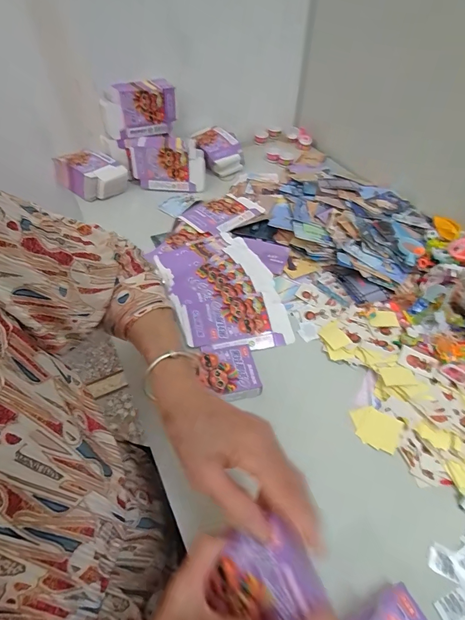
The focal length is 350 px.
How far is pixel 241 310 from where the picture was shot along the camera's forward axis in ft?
1.637

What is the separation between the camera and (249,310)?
1.637 feet

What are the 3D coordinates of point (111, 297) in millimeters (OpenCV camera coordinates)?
(-119, -13, 342)

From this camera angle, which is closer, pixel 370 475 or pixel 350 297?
pixel 370 475

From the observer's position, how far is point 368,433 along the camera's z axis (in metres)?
0.403

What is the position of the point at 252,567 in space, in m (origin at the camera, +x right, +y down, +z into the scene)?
(0.014, 0.177, 0.239)

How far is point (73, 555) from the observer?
24.9 cm

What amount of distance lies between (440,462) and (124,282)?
0.387 m

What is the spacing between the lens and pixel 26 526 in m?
0.219

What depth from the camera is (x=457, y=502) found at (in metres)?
0.356

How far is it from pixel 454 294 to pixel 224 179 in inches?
20.69

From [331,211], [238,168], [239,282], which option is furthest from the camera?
[238,168]

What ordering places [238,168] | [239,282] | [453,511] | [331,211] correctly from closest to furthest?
1. [453,511]
2. [239,282]
3. [331,211]
4. [238,168]

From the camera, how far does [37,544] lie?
224 millimetres

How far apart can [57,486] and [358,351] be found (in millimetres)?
376

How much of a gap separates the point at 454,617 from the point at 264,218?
1.861 ft

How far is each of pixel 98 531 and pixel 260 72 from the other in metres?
0.898

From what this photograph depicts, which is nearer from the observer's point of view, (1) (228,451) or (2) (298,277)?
(1) (228,451)

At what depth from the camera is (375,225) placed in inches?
24.46

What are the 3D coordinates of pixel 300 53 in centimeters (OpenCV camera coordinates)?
(13.4, -50.4, 68.4)

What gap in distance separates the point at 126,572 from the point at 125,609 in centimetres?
2.7

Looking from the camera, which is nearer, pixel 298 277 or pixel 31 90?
pixel 298 277

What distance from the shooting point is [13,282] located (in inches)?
9.20
